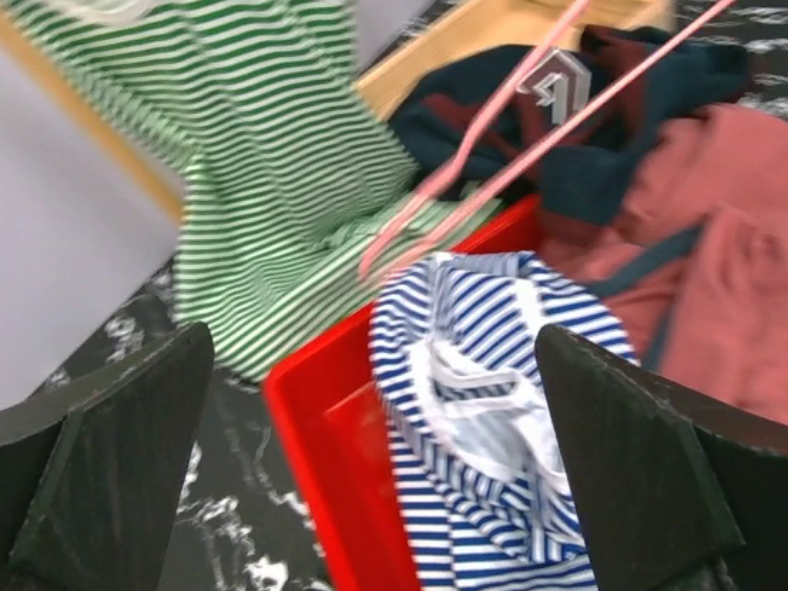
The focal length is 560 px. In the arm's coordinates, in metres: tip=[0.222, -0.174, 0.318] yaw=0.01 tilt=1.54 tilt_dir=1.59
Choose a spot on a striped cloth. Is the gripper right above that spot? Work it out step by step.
Striped cloth: at (485, 496)
Spot straight below the gripper: (531, 541)
Error right in the image ≈ -0.024 m
Error up in the image ≈ 0.028 m
Image right, in the arm's axes = (cos(yaw), sin(yaw)) = (cos(0.01), sin(0.01)) = (1.000, 0.010)
Image up, in the arm's axes = (-sin(yaw), cos(yaw)) = (-0.010, 1.000)
Move = error right * image right + error up * image up = -0.024 * (1.000, 0.010) + 0.028 * (-0.010, 1.000) = (-0.024, 0.028) m
Goal = tip + move = (0.222, -0.174) + (-0.024, 0.028) = (0.198, -0.146) m
Distance to move = sqrt((-0.024)^2 + 0.028^2) = 0.037 m
Lined up (within 0.02 m)? 0.037 >= 0.02, so no
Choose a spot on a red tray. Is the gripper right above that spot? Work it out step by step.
Red tray: at (319, 390)
Spot straight below the gripper: (531, 541)
Error right in the image ≈ -0.164 m
Error up in the image ≈ 0.137 m
Image right, in the arm's axes = (cos(yaw), sin(yaw)) = (cos(0.01), sin(0.01)) = (1.000, 0.010)
Image up, in the arm's axes = (-sin(yaw), cos(yaw)) = (-0.010, 1.000)
Move = error right * image right + error up * image up = -0.164 * (1.000, 0.010) + 0.137 * (-0.010, 1.000) = (-0.165, 0.135) m
Goal = tip + move = (0.222, -0.174) + (-0.165, 0.135) = (0.057, -0.039) m
Distance to move = sqrt((-0.165)^2 + 0.135^2) = 0.213 m
Lined up (within 0.02 m)? 0.213 >= 0.02, so no
